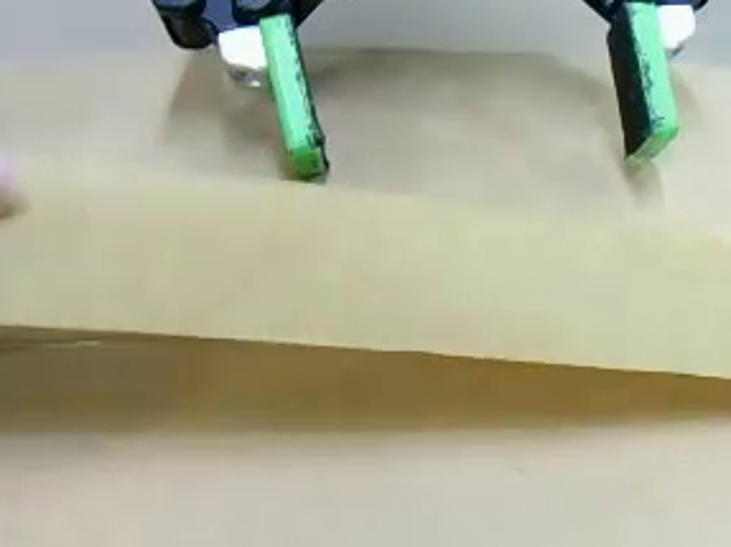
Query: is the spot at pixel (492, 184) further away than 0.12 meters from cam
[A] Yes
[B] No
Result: [A]
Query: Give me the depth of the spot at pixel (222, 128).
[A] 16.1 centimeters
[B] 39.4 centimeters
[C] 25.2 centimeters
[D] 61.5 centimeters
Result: [C]
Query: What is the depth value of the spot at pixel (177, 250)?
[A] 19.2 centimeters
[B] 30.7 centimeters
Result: [A]
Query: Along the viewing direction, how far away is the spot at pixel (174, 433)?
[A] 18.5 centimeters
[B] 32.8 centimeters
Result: [A]
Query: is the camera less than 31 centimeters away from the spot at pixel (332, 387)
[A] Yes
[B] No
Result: [A]
